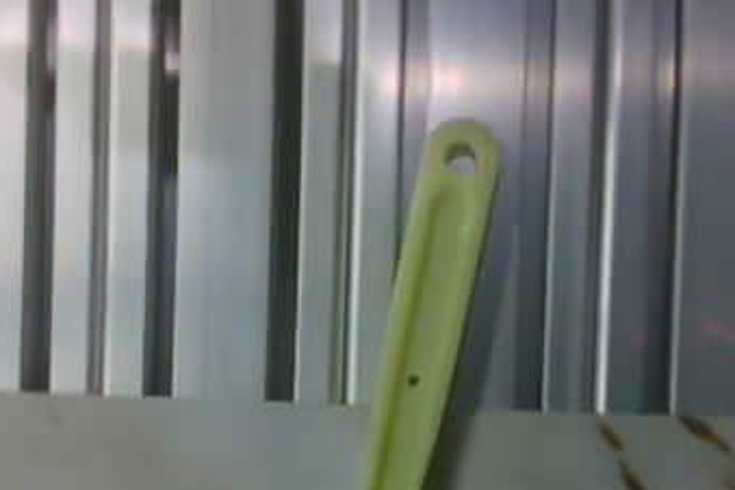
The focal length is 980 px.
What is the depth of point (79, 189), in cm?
31.6
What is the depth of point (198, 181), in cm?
31.5
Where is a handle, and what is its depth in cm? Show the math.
Position in the image: (458, 170)
Edges: (383, 362), (451, 377)
Apparent size = sqrt((451 - 383)^2 + (377 - 362)^2) = 70 px
Real size ≈ 2.1 cm
Depth = focal length * real size / apparent size = 980 * 2.1 / 70 = 29.4 cm
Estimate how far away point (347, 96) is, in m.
0.313
